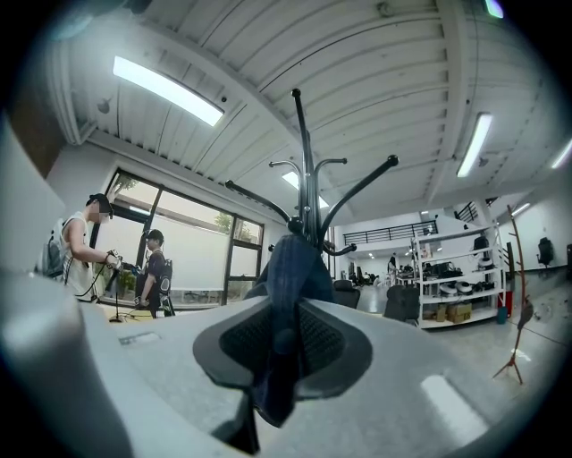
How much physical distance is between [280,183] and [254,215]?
121.1cm

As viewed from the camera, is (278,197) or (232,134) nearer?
(232,134)

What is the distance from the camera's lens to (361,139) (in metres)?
1.413

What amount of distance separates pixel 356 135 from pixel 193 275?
3530 millimetres

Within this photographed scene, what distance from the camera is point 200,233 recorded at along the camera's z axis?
99.48 inches

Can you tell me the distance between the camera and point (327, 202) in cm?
238.3

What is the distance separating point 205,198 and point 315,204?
280.8cm

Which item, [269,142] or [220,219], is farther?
[220,219]

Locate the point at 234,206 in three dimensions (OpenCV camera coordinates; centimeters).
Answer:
(-120.9, -53.8, 285.0)

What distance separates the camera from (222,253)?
2846mm

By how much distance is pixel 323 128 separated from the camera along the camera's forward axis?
134.2 cm

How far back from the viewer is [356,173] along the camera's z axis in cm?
204.3

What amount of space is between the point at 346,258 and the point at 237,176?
5.579 meters

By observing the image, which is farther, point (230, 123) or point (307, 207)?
point (230, 123)

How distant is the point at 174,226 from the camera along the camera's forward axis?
2.123 m

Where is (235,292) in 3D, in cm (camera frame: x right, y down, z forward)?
(-124.4, 143.4, 285.8)

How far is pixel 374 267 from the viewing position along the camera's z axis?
532.1 centimetres
